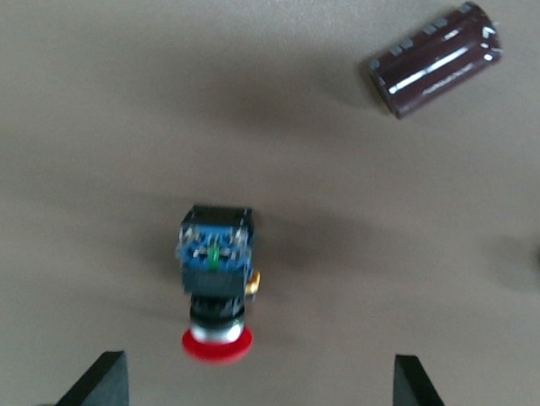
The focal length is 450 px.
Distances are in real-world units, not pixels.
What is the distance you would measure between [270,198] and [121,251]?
0.296 feet

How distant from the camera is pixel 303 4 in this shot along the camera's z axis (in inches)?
8.17

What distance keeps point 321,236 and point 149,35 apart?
0.134 metres

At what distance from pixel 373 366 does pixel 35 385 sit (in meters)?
0.215

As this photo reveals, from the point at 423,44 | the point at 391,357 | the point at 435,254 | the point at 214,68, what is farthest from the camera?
the point at 391,357

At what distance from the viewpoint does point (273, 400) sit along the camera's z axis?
0.292 metres

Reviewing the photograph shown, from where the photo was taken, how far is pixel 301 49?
215 millimetres

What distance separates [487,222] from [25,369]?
29.3 cm

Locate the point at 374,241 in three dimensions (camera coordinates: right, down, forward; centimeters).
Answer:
(5.8, 2.1, 24.8)

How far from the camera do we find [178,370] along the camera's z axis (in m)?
0.288

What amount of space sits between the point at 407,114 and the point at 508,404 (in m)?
0.210

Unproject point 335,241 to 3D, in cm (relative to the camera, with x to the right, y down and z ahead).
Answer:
(3.6, 2.1, 25.0)

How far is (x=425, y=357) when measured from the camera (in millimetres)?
274

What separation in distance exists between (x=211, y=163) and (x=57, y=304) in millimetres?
130

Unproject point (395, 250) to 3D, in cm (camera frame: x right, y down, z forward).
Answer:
(7.0, 2.6, 24.9)

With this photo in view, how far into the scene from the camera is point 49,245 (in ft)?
0.855

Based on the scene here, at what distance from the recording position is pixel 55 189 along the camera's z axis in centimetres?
24.8

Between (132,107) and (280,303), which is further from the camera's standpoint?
(280,303)

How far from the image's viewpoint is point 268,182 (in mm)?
240

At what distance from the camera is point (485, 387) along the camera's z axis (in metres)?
0.279

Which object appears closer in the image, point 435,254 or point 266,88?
point 266,88

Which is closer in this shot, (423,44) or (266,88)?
(423,44)

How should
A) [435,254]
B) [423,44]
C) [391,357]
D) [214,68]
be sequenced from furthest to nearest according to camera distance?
[391,357], [435,254], [214,68], [423,44]
